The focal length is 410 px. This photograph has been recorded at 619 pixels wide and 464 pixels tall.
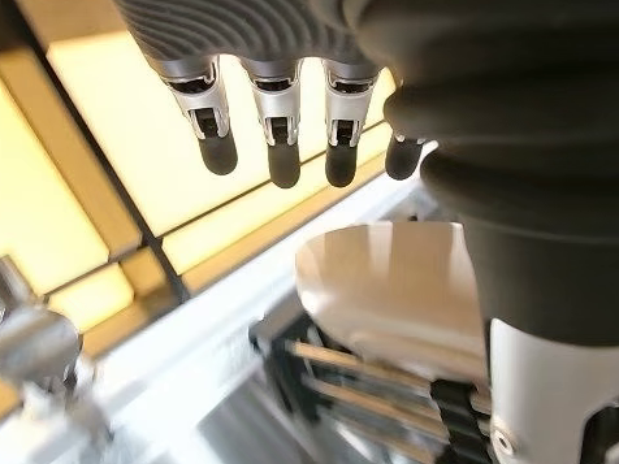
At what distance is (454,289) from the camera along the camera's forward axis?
8.68 inches

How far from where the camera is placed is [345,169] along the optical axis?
0.173m

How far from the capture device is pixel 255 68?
0.116m

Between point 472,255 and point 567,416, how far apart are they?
3.7 cm

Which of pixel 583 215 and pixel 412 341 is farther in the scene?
pixel 412 341

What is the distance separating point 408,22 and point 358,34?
0.45 inches

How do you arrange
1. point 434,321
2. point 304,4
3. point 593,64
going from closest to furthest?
point 593,64 < point 304,4 < point 434,321

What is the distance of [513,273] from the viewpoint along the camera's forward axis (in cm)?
6.7

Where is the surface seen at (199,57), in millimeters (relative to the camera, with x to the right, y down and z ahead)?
(-27, -42, 101)

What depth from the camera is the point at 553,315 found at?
6.6 centimetres

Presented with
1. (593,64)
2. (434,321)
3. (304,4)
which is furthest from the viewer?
(434,321)

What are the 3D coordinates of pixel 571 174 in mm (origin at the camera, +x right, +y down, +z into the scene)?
(34, -7, 55)

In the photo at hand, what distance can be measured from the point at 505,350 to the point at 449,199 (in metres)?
0.033

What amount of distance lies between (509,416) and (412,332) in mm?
153

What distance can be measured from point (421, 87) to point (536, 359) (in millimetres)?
51

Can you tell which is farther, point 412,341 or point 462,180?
point 412,341

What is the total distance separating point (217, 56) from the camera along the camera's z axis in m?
0.110

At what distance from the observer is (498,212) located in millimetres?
61

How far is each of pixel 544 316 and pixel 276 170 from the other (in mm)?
131

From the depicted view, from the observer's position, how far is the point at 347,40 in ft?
0.306

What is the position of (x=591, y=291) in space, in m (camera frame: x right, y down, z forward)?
(0.042, 0.009, 0.061)

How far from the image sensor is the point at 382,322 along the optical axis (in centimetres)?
24.7

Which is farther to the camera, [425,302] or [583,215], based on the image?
[425,302]
